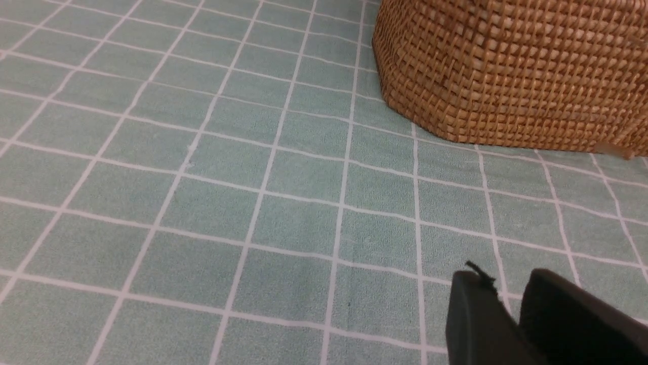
What's the distance to the wicker basket located at (506,76) from the camera position (meters)?
approximately 0.295 m
What's the distance to the surface at (241,125) from the camera position (meters)?
approximately 0.299 m
What's the distance to the surface at (81,286) from the camera position (meters)?
approximately 0.200 m
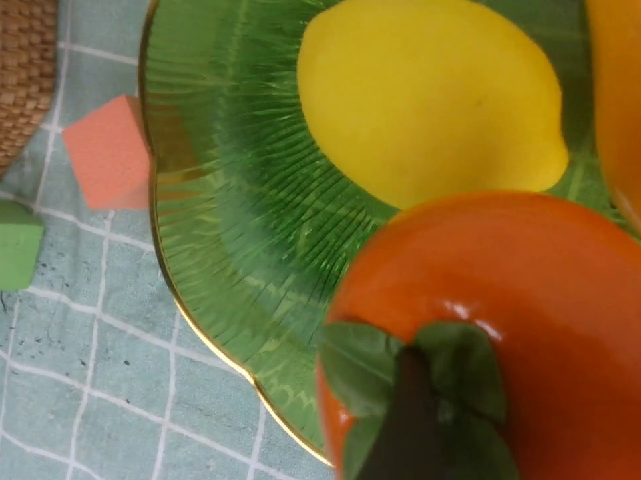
What's the distance to the surface at (106,451) from the camera position (meters)?
approximately 0.299 m
What's the distance to the surface at (63,254) from the camera position (meters)?
approximately 0.304 m
What's the distance to the surface at (47,430) from the camera position (meters)?
approximately 0.313 m
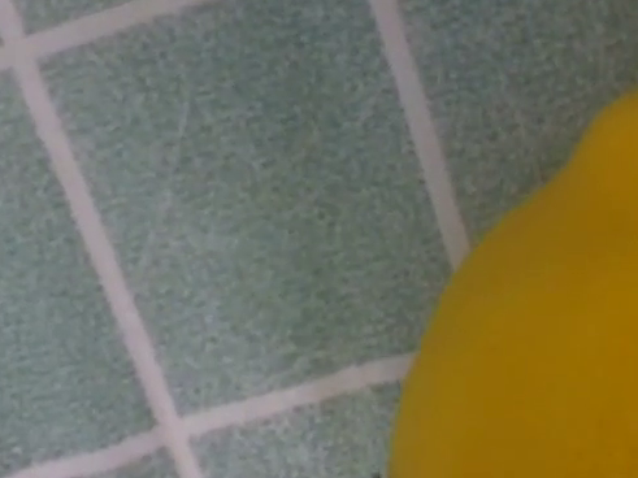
What's the distance to the surface at (186,351) from the camera position (meters)?
approximately 0.139 m
What's the distance to the surface at (634,398) from the camera position (meters)?
approximately 0.089 m
What's the distance to the surface at (92,250) from the camera position (meters)?
approximately 0.136 m
